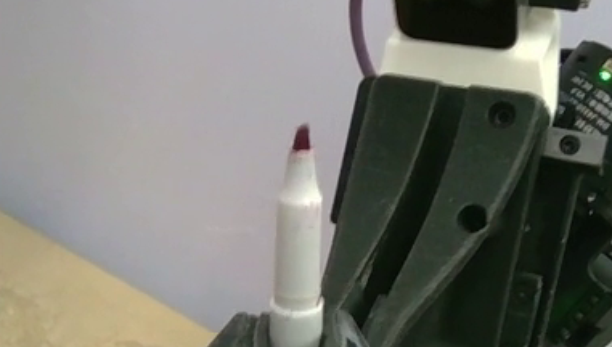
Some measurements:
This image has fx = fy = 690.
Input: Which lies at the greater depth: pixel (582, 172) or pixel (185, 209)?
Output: Pixel (185, 209)
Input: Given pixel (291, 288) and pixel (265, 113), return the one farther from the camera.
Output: Pixel (265, 113)
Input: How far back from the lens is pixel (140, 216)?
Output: 31.6in
